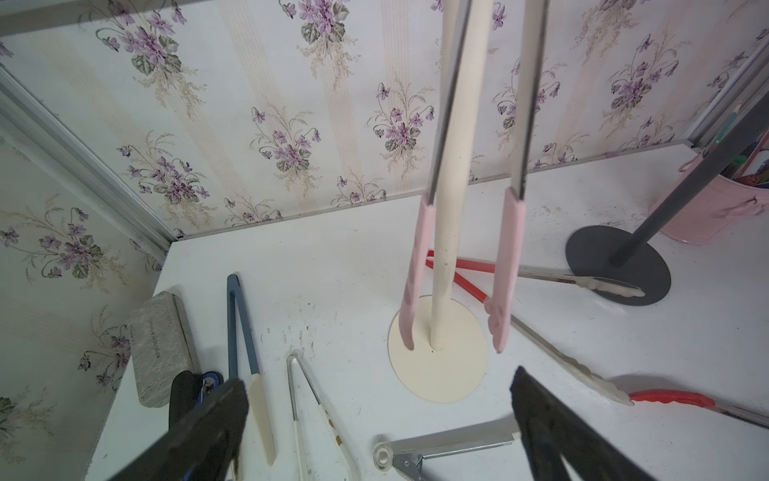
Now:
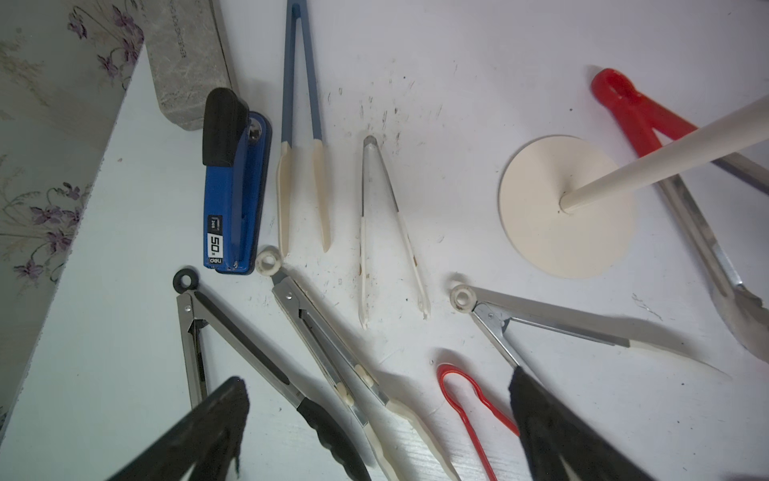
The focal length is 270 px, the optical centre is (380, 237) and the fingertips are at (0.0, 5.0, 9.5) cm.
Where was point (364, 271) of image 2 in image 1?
[305, 469]
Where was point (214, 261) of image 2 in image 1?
out of view
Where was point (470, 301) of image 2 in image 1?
[389, 457]
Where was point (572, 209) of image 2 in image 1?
[440, 345]
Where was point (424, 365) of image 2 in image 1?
out of view
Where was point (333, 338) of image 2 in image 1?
out of view
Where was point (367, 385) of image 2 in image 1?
out of view
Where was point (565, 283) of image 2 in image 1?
[456, 405]
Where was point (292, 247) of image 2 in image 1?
[246, 473]
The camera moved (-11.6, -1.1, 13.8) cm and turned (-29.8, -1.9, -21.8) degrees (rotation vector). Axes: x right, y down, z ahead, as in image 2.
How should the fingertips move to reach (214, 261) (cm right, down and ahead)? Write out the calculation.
Same point in image 1: out of view, so can't triangulate
Depth by eye ≈ 22.8 cm
Right of the camera = (x - centre x) × depth / focal length = (214 - 380) × 22.8 / 270 = -14.0 cm
Down from the camera = (y - centre y) × depth / focal length = (261 - 237) × 22.8 / 270 = 2.0 cm
Offset = (right, down, depth) - fingertips = (-14.0, 2.0, 22.8) - (0.0, 5.0, 9.5) = (-14.0, -3.0, 13.3) cm
Is that point where the fingertips would close? no
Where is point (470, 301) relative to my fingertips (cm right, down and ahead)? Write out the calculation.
Same point in image 1: (389, 457)
Lens distortion: small
Corrected for the turn = (389, 457) rotated by (29.8, 1.9, 21.8) degrees = (354, 276)
Shift in x = 354 - 470 = -116 px
Pixels from centre = 354 - 380 = -26 px
Depth = (focal length × move right - pixels from centre × move ahead) / shift = (270 × (-11.6) - (-26) × 13.8) / (-116) = (-3132 - (-358.8)) / (-116) = -2773.2 / (-116) = 23.9 cm
Right of the camera ≈ 8.1 cm
Down from the camera ≈ 5.4 cm
Offset = (right, down, depth) - fingertips = (8.1, 5.4, 23.9) - (0.0, 5.0, 9.5) = (8.1, 0.4, 14.4) cm
Is that point where the fingertips would close? no
